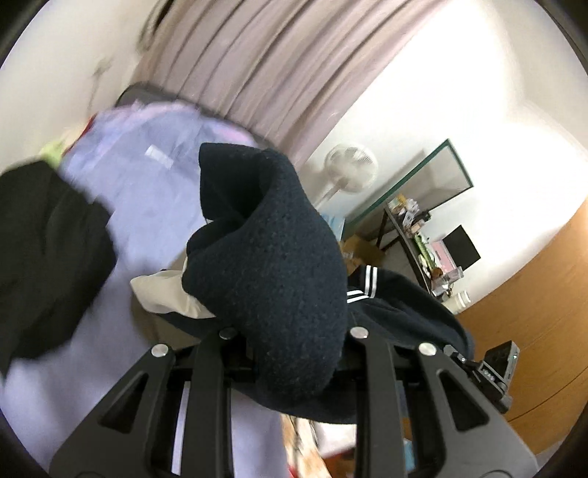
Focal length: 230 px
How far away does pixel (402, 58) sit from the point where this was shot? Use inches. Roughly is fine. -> 35
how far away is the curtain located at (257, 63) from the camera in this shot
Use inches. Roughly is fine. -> 35
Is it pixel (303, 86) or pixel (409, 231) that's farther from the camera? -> pixel (409, 231)
